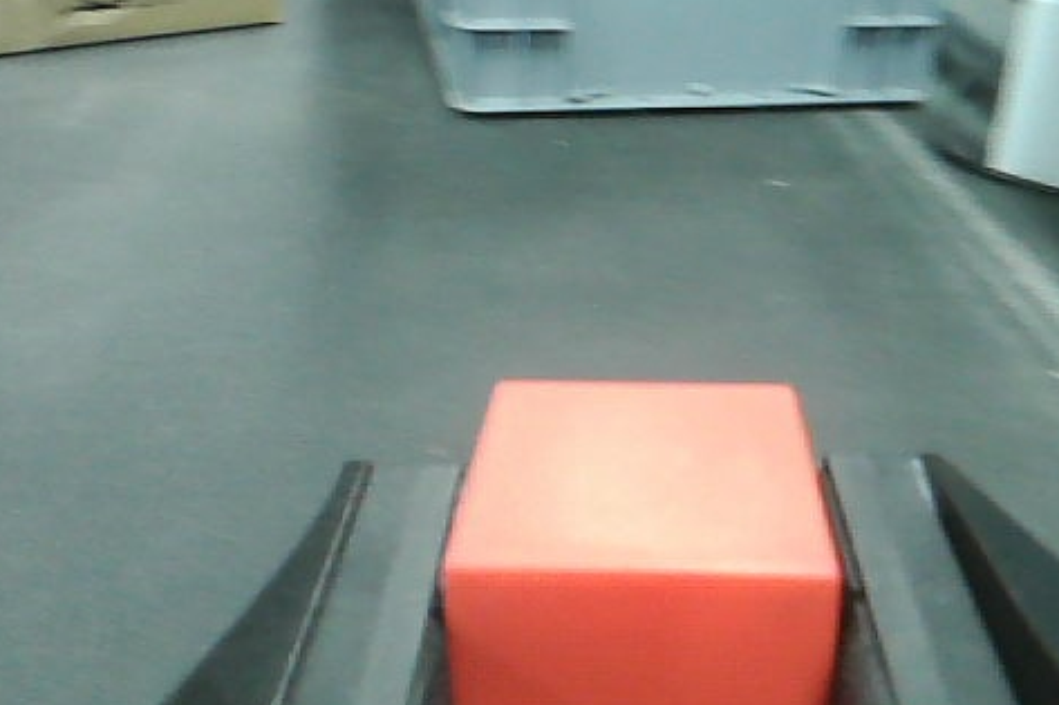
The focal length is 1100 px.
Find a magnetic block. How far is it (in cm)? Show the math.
Location: (645, 580)
Edges: (446, 594), (840, 594)
Apparent span = 840 - 446 = 394 px
Physical span ≈ 3.2 cm
Depth = focal length × physical span / apparent span = 1100 × 3.2 / 394 = 8.9 cm
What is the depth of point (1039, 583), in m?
0.086
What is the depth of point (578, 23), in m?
0.829
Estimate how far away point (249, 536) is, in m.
0.432
